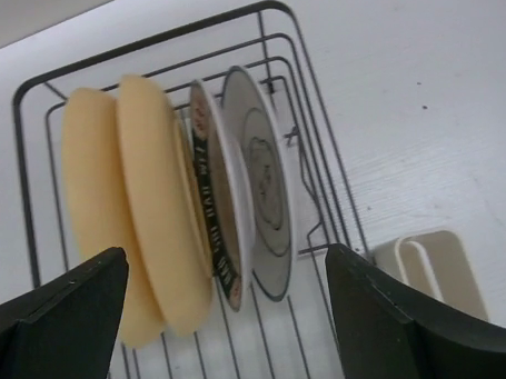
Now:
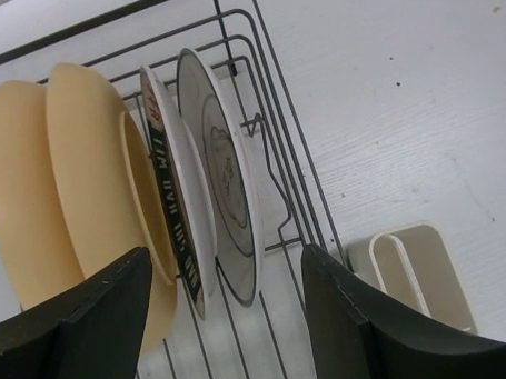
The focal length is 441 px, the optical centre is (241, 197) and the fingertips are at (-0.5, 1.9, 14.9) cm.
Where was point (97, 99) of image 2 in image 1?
[155, 107]
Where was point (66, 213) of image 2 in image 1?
[132, 209]
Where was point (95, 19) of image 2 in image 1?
[158, 36]
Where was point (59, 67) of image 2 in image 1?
[126, 76]
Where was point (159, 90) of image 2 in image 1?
[212, 101]
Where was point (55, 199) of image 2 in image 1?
[121, 196]
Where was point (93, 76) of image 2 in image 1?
[153, 86]
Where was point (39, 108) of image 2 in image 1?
[108, 112]
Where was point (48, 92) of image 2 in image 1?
[118, 98]
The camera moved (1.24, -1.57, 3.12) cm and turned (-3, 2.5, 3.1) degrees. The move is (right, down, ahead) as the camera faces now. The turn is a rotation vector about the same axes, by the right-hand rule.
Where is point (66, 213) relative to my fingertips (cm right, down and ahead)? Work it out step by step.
Match in image 1: (132, 209)
Lens distortion: small
With the camera's turn undone = (132, 209) rotated by (3, -2.5, -3.1) degrees = (112, 192)
Disparity in x = 112 - 66 = 46 px
Pixels from centre = 112 - 241 = -129 px
Depth = (focal length * move right - pixels from centre * move ahead) / disparity = (441 * 1.24 - (-129) * 3.12) / 46 = (546.84 - (-402.48)) / 46 = 949.32 / 46 = 20.6 cm
Right of the camera = (x - centre x) * depth / focal length = (66 - 241) * 20.6 / 441 = -8.2 cm
Down from the camera = (y - centre y) * depth / focal length = (213 - 197) * 20.6 / 441 = 0.7 cm
From the fingertips = (right, down, depth) - fingertips = (-8.2, 0.7, 20.6) - (-0.5, 1.9, 14.9) = (-7.7, -1.2, 5.7) cm
Is that point where the fingertips would close? no
